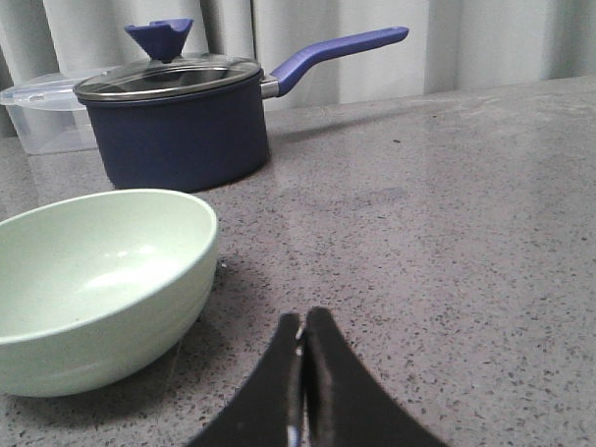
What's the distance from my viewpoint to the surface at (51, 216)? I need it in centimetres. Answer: 28.3
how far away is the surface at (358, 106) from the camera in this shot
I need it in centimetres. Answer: 64.6
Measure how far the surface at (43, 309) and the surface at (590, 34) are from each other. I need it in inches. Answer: 28.8
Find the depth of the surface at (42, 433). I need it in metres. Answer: 0.206
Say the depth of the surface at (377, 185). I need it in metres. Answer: 0.404
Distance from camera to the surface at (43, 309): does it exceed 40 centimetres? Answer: no
